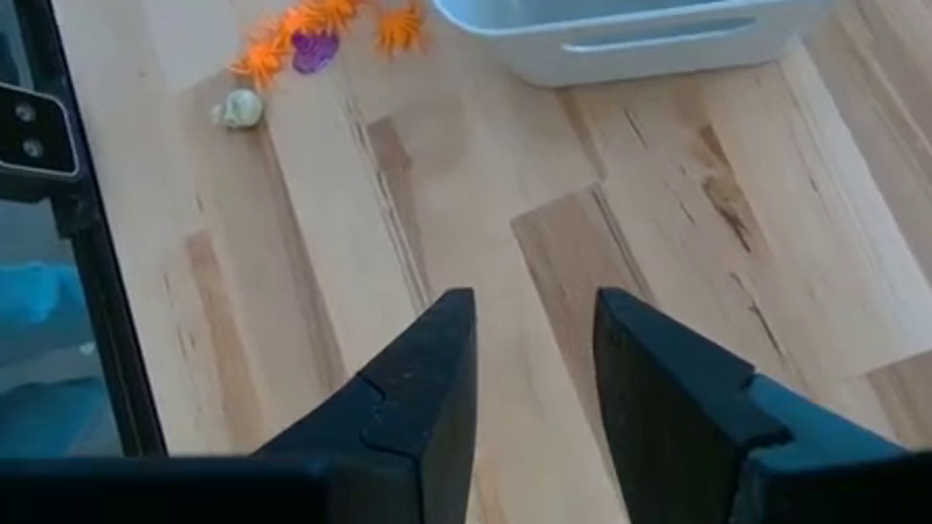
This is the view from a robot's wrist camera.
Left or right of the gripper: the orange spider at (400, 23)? Compared with the jaws, the orange spider at (400, 23) is off to the left.
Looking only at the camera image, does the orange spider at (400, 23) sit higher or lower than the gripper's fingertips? In the camera image, the orange spider at (400, 23) appears higher than the gripper's fingertips.
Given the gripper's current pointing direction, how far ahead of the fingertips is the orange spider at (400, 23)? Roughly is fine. In the gripper's forward direction, the gap from the tips to the orange spider at (400, 23) measures 0.21m.
